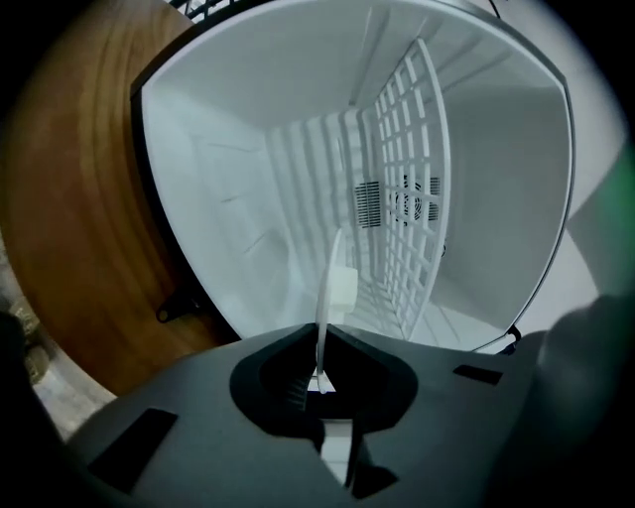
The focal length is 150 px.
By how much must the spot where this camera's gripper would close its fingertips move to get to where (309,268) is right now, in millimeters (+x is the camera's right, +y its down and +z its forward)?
(-30, -18, 255)

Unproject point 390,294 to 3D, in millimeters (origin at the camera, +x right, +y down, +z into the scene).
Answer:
(153, 85, 293)

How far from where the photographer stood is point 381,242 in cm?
31.8

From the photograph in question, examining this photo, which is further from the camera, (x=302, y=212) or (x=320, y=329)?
(x=302, y=212)

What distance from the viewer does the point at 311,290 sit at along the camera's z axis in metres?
0.39

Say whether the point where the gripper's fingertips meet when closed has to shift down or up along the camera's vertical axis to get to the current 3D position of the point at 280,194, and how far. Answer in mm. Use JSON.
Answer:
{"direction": "up", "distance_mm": 173}

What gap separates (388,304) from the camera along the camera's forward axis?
28.8 cm

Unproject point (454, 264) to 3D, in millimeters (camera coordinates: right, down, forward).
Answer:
(335, 26, 292)

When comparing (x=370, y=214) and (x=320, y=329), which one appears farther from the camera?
(x=370, y=214)

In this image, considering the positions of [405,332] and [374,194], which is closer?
[405,332]

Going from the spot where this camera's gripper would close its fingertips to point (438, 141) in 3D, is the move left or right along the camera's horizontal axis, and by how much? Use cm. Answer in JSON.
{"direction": "right", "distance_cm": 22.6}

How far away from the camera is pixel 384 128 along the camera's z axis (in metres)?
0.20

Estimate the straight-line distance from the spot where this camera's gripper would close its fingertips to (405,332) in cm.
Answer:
19.6

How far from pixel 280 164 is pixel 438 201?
0.872 feet

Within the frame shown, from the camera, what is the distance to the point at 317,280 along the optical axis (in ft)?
1.25

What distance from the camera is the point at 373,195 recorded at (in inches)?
10.86

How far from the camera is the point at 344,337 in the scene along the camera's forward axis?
0.261 feet

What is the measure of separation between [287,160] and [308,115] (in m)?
0.09

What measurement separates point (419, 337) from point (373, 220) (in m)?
0.24

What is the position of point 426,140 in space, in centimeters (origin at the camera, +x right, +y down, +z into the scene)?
(10.5, -11.0, 10.6)

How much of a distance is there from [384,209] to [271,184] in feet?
0.76

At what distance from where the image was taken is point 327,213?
0.30 metres

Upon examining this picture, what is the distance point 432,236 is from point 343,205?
191 mm

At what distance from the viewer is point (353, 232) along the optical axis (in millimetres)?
317

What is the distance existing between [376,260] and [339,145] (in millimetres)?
256
